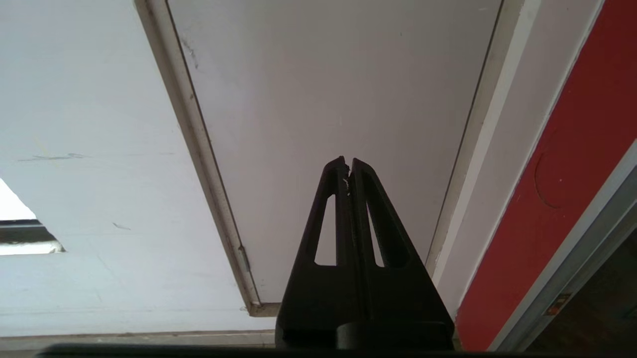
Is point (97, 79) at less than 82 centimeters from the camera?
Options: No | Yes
Yes
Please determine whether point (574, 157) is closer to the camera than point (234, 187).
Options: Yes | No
Yes
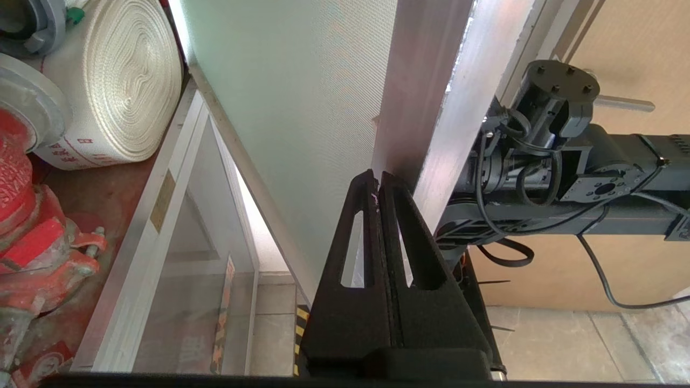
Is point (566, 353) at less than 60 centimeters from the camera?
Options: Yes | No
No
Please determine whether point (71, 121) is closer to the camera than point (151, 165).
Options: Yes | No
Yes
